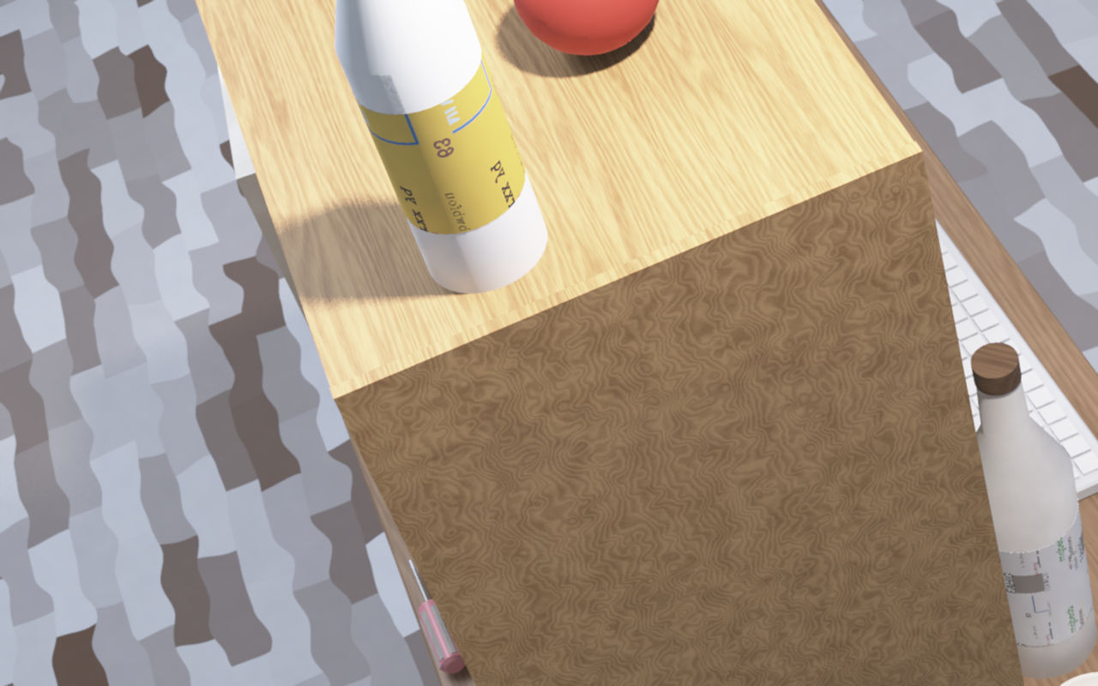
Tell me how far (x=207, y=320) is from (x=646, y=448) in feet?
8.01

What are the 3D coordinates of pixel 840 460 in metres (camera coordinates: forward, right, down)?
(1.184, 0.151, 0.061)

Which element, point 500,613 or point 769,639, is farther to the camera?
point 769,639

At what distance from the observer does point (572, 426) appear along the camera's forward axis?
110.7cm

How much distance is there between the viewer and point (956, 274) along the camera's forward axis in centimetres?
187.6

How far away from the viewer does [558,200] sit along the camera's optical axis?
109.9 centimetres

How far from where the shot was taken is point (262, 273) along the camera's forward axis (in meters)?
3.54

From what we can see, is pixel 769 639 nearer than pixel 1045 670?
Yes

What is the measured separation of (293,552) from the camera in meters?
3.14

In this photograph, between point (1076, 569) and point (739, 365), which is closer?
point (739, 365)

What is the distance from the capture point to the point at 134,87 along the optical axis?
12.978ft

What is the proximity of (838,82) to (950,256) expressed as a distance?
31.95 inches

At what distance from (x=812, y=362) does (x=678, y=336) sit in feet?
0.27

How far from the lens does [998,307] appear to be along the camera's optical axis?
1844 millimetres

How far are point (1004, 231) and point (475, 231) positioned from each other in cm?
226.2

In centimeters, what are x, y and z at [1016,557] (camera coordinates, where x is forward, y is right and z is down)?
(151.7, 31.1, 14.3)

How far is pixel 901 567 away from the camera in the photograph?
125.9cm
